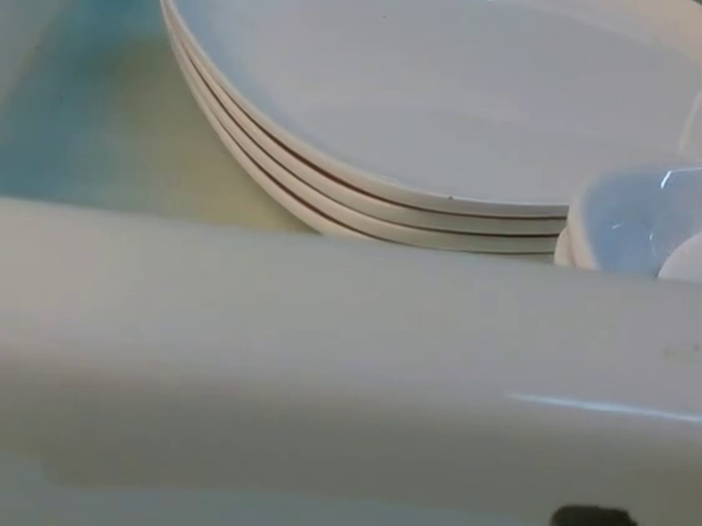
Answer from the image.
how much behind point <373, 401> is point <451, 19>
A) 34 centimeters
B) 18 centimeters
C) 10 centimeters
A)
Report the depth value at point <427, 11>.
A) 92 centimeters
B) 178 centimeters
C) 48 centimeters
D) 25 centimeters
C)
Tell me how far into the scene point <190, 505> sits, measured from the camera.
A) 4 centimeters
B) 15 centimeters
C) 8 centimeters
B)
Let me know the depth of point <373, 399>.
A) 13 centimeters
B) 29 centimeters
A)
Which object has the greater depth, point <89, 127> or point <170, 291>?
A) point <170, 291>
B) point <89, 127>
B)
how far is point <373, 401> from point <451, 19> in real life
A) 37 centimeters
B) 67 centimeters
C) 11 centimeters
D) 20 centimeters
A)
